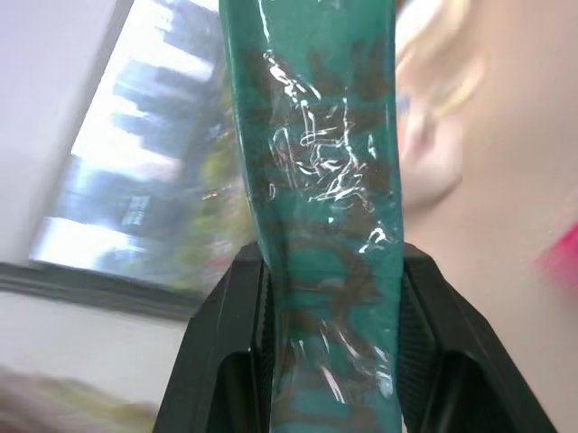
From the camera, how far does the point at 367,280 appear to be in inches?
3.27

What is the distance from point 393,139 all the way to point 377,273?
0.03m

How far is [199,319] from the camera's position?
0.07 meters

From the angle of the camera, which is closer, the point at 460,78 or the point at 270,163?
the point at 270,163

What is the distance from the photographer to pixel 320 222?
8.4 cm

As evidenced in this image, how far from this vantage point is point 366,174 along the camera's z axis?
0.09m

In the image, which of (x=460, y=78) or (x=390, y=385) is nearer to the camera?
(x=390, y=385)

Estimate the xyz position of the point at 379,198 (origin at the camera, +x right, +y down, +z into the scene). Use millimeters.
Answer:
(21, -4, 84)

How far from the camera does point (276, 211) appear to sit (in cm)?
8.6

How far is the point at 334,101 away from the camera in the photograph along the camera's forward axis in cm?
8.5

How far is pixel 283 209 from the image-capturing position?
86mm

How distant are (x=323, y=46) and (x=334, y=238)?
1.78 inches

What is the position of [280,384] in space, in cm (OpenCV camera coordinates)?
(-0.2, 4.1, 8.6)

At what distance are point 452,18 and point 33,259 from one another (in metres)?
0.84

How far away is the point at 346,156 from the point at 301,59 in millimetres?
25

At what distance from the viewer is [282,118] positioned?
0.09 meters

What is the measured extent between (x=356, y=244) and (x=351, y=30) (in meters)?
0.05

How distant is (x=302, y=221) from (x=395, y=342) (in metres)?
0.04

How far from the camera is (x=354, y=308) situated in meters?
0.08

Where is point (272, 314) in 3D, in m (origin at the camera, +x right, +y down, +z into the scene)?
(-0.004, 0.022, 0.082)

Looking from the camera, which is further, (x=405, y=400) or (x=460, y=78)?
(x=460, y=78)
